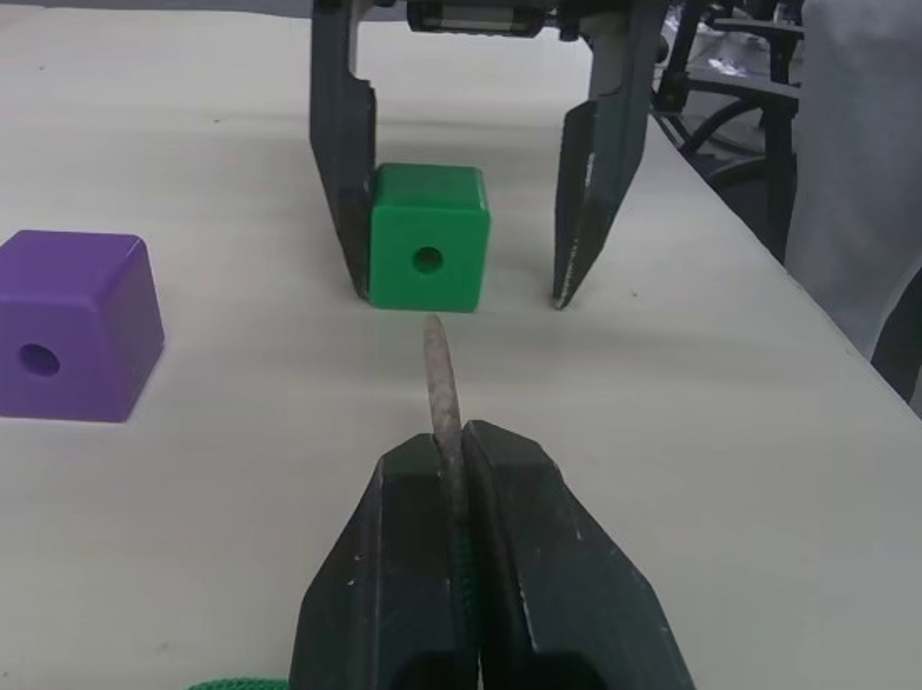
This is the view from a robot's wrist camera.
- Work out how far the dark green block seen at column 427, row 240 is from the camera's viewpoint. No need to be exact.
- 6 in
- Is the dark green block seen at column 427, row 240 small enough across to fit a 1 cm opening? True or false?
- False
